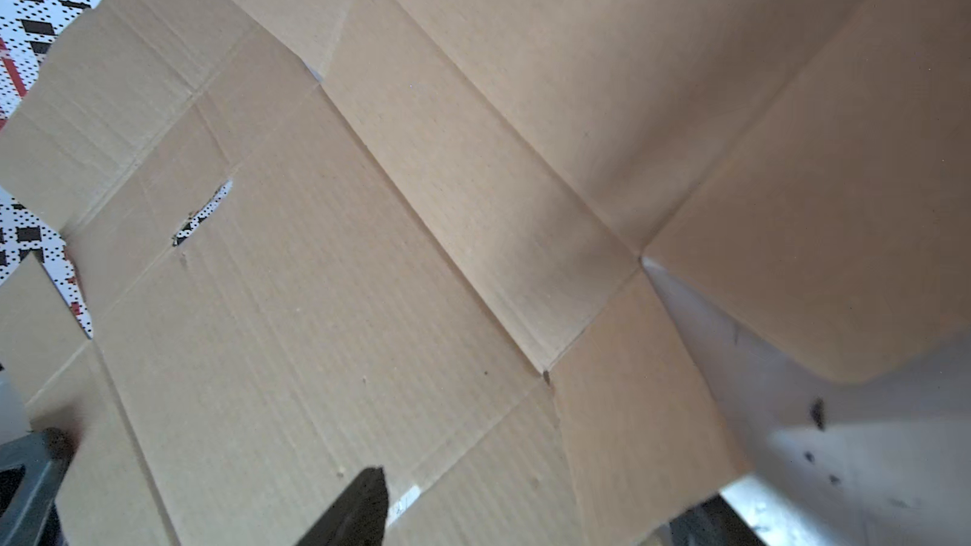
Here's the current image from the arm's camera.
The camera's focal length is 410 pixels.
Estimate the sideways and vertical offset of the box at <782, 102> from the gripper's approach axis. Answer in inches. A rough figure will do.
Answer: 2 in right and 3 in up
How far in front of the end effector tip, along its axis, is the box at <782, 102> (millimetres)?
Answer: 27 mm
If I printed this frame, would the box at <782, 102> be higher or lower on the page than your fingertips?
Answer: higher
